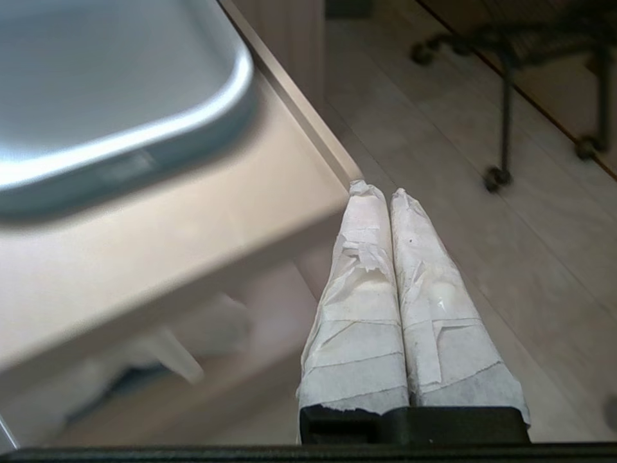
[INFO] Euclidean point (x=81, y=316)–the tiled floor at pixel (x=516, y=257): 1398 millimetres.
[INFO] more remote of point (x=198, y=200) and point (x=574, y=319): Point (x=574, y=319).
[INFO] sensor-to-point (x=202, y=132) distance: 459 millimetres.
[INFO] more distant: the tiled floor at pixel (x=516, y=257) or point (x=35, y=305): The tiled floor at pixel (x=516, y=257).
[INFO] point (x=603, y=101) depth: 1440 millimetres.
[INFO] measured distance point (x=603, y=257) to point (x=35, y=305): 1663 millimetres.
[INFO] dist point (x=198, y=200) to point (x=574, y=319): 1363 millimetres.
